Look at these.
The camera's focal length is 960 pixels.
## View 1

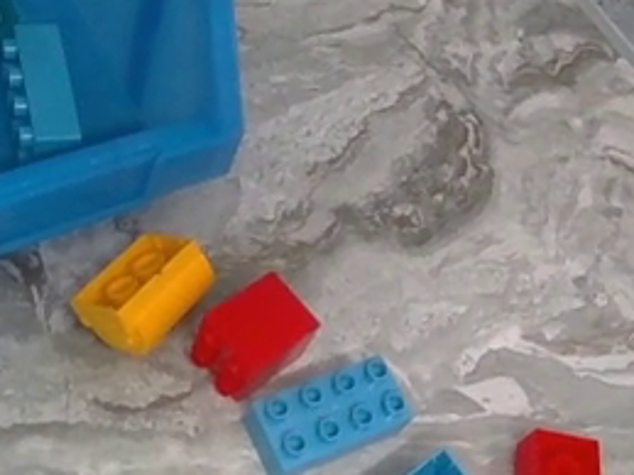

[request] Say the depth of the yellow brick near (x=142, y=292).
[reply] 376 mm.
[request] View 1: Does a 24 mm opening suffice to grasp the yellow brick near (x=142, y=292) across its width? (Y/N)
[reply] N.
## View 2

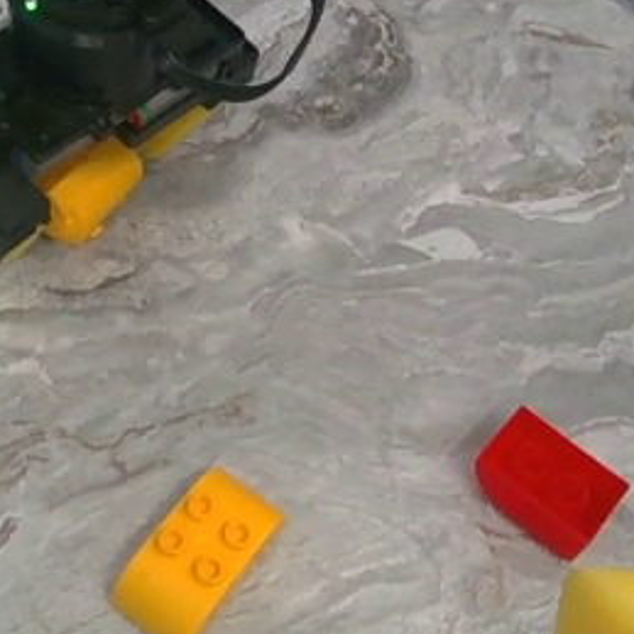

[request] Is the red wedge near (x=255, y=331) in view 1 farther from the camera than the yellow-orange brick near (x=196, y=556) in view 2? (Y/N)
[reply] Y.
